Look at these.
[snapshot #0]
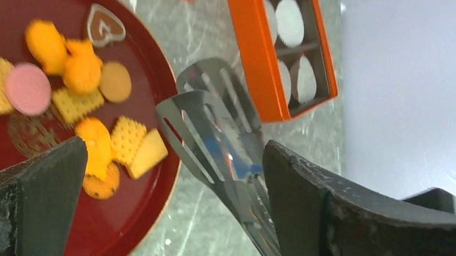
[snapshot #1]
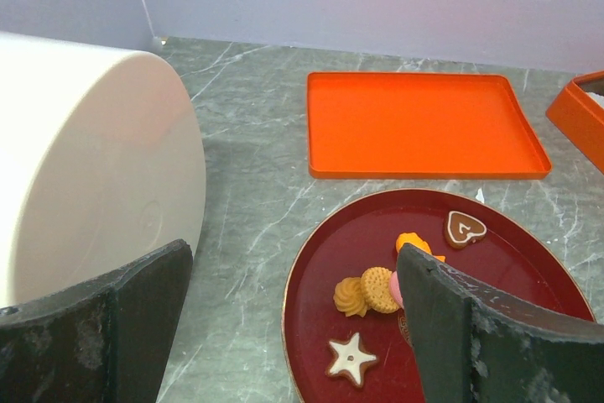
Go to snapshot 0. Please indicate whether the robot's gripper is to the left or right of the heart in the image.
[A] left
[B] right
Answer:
B
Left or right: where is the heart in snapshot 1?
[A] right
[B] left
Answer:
A
